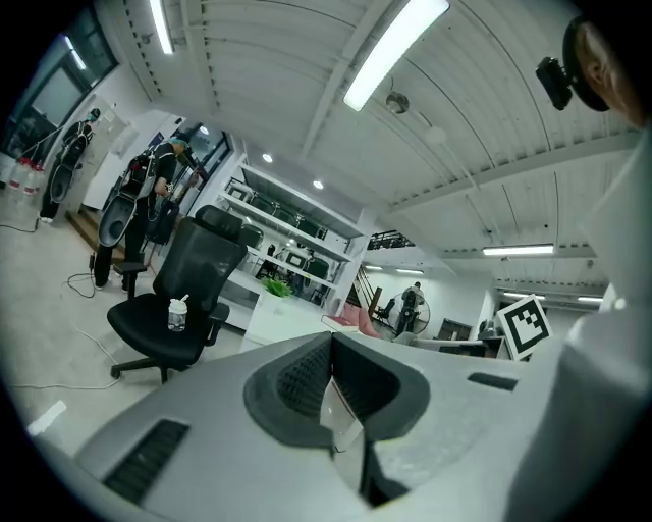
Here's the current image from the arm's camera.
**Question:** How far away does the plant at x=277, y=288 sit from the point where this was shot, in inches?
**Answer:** 28.3in.

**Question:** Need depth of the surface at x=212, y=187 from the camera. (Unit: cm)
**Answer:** 529.1cm.

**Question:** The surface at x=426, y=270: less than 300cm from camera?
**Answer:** No.

